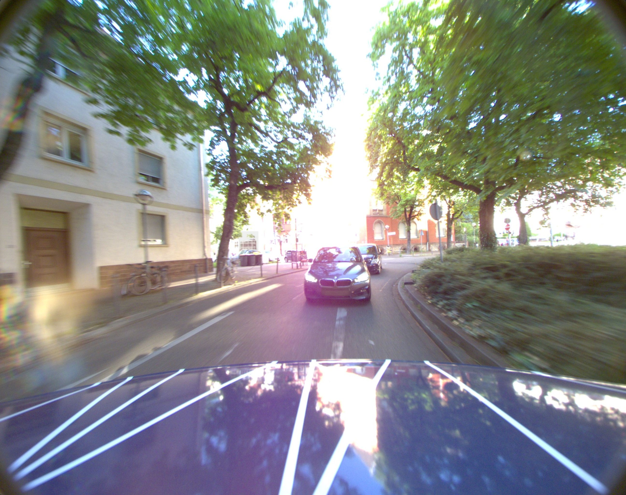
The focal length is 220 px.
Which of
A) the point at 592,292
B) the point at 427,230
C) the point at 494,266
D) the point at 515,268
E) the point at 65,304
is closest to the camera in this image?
the point at 592,292

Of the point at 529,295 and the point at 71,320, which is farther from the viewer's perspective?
the point at 71,320

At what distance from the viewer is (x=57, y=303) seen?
24.0 ft

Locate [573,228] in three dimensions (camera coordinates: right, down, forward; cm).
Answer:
(6346, -528, 5377)

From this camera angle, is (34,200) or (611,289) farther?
(34,200)

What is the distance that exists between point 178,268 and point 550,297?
14190 millimetres

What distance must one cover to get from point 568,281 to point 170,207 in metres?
15.1

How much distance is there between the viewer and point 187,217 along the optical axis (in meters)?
12.7

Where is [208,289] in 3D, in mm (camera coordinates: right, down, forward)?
(-4378, 1643, 9067)

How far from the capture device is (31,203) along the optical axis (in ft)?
23.9

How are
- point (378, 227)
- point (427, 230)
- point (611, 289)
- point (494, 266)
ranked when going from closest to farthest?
point (611, 289) → point (494, 266) → point (378, 227) → point (427, 230)

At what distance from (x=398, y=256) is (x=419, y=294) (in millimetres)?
21439

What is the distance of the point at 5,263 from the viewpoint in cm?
659

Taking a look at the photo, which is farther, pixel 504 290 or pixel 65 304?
pixel 65 304

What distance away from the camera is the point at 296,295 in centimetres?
756

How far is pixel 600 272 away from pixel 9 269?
14391 mm

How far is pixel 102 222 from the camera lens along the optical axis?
9.00 m

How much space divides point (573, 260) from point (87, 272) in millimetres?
15079

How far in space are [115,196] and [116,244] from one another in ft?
6.68

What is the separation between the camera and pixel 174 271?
467 inches

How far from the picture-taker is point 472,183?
24.7ft

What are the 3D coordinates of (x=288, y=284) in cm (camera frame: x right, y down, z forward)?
(-118, 156, 986)

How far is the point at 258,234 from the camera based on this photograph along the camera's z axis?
1824 inches
